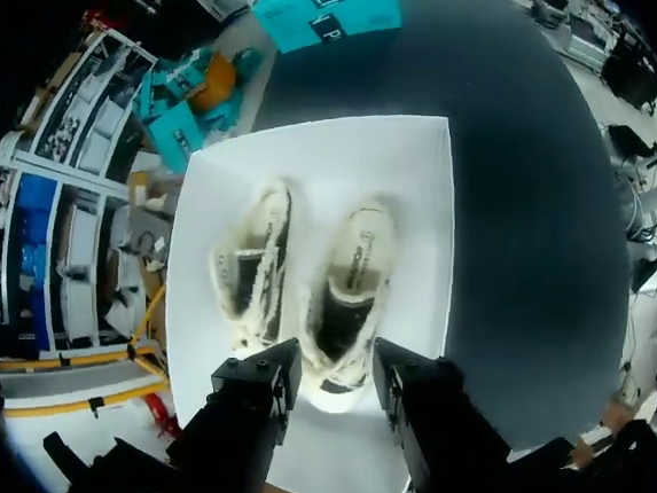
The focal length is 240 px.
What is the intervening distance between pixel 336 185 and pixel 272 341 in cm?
22.7

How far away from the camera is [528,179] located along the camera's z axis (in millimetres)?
241

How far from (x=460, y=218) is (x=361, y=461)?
33.4 cm

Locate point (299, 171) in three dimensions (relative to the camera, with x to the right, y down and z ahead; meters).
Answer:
(-0.039, -0.101, 0.314)

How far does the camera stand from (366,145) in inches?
8.90

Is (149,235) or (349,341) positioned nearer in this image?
(349,341)

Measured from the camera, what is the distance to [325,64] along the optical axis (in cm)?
39.1

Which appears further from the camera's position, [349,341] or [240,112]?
[240,112]

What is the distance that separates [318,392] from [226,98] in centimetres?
171.2

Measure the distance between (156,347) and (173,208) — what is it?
1117 mm

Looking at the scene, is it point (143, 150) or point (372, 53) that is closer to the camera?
point (372, 53)

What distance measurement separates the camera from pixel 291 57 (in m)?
0.430

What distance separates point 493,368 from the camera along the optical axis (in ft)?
0.742

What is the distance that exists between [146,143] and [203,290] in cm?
205.8

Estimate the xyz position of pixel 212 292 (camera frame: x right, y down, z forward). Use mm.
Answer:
(-167, 65, 316)

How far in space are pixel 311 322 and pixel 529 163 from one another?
0.362 metres

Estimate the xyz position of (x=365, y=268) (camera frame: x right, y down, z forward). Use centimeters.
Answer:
(4.3, 2.6, 28.2)

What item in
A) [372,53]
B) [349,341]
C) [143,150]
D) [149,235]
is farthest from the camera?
[143,150]

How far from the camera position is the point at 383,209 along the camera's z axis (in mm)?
275

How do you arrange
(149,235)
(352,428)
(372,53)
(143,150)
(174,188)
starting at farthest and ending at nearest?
(143,150)
(174,188)
(149,235)
(372,53)
(352,428)

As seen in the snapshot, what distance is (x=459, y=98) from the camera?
0.951 feet

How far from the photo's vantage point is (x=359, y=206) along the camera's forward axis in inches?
11.31

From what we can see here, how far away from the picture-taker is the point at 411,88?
0.320 m
